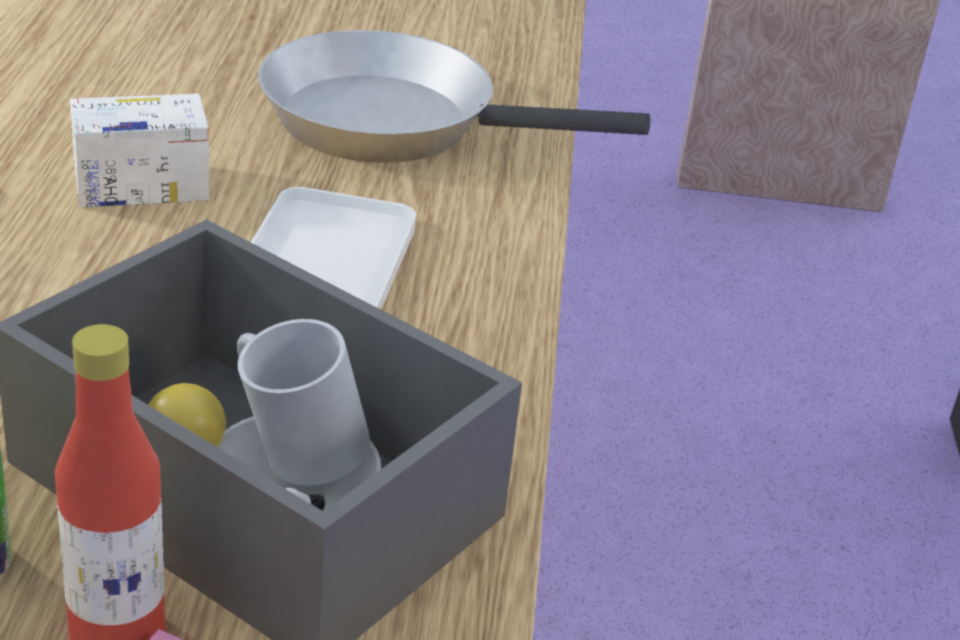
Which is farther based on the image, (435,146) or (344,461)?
(435,146)

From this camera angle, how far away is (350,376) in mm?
1061

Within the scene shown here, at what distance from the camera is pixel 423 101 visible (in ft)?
5.395

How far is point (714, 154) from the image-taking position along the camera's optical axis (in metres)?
2.990

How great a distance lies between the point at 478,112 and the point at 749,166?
154.8 centimetres

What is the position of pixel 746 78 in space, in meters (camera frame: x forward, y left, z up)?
(2.897, -0.499, 0.452)

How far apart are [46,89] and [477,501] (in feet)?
2.566

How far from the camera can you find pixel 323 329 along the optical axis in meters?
1.075

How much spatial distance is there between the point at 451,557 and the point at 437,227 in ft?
1.466

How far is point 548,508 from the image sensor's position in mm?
2216

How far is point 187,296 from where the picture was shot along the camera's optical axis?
46.77 inches

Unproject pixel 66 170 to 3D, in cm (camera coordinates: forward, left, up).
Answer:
(146.6, 39.1, 14.2)

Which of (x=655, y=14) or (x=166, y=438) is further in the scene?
(x=655, y=14)

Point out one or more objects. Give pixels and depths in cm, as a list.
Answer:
- bottle (109, 501): 88.6 cm
- mug (309, 415): 104.1 cm

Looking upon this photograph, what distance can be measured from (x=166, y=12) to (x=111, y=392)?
1.013m

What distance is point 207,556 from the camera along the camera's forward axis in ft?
3.288

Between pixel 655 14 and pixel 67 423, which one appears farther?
pixel 655 14

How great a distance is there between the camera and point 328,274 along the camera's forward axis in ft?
4.436
